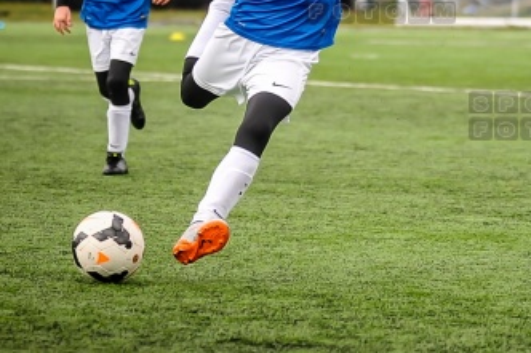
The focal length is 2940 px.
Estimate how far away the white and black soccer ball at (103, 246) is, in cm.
1092.6
